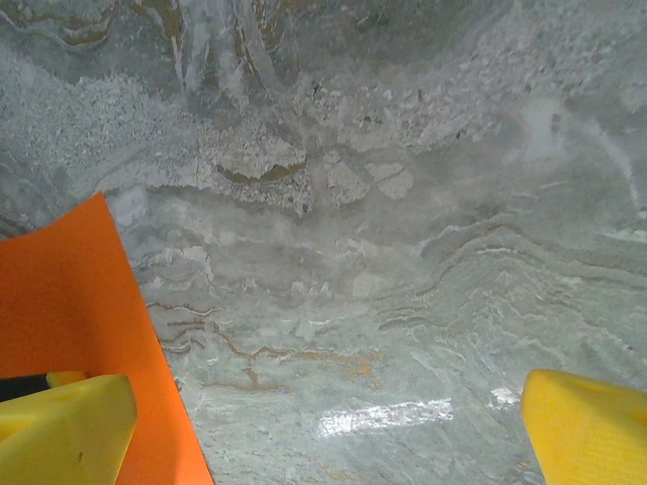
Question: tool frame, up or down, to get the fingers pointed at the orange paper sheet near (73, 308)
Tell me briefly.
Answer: Move down.

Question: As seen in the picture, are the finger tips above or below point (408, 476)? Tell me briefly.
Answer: The finger tips appear above point (408, 476) in the picture.

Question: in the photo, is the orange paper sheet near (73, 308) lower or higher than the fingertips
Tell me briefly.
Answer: In the photo, the orange paper sheet near (73, 308) appears higher than the fingertips.

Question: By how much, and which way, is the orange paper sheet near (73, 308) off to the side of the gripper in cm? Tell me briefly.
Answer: Should be 13.7 centimetres to the left.

